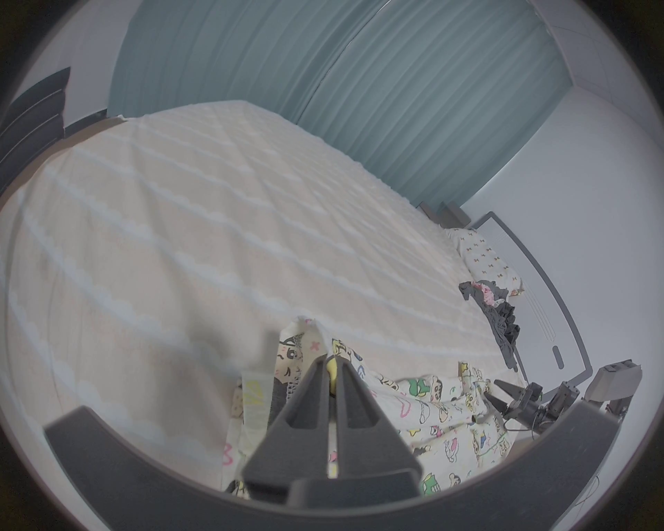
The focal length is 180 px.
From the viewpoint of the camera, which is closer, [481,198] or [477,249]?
[477,249]

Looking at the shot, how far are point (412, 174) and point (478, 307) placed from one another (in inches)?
45.62

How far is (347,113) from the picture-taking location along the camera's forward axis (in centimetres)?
97.3

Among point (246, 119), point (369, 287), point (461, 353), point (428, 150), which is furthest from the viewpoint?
point (428, 150)

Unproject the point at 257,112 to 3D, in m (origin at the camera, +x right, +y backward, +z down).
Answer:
(-0.342, -0.643, -0.715)

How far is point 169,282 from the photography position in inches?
5.13

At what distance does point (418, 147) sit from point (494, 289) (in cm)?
114.8

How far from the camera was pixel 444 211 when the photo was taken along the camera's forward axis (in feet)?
5.240

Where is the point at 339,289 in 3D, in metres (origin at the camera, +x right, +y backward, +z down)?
(0.013, -0.257, 0.035)

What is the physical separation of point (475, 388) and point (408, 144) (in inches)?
58.99

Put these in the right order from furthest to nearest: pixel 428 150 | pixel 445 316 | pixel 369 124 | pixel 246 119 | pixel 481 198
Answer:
pixel 481 198 → pixel 428 150 → pixel 369 124 → pixel 246 119 → pixel 445 316

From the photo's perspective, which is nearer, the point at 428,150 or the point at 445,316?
the point at 445,316

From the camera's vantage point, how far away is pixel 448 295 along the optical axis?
50.9 centimetres

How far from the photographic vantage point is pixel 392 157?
121.8 cm

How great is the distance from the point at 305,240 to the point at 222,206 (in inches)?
5.26

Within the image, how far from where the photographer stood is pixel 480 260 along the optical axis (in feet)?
3.353

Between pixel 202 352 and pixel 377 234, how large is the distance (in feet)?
1.433

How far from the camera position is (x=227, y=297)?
0.160 metres

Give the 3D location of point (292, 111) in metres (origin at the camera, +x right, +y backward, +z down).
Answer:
(-0.253, -0.938, -1.010)

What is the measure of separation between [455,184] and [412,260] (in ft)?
5.036

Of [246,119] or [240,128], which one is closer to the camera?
[240,128]

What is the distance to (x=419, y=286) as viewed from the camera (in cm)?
42.1

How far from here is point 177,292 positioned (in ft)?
0.430
